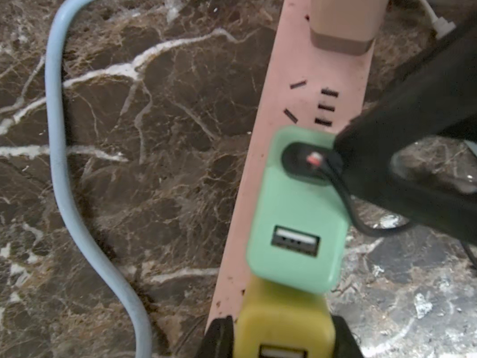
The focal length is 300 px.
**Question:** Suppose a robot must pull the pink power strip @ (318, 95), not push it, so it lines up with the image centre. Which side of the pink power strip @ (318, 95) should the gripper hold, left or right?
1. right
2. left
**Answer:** 2

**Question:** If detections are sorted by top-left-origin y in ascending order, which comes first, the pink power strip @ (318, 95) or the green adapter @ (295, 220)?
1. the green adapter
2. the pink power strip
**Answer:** 2

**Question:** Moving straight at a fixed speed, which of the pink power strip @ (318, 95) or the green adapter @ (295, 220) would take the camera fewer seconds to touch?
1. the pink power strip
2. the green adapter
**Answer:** 2

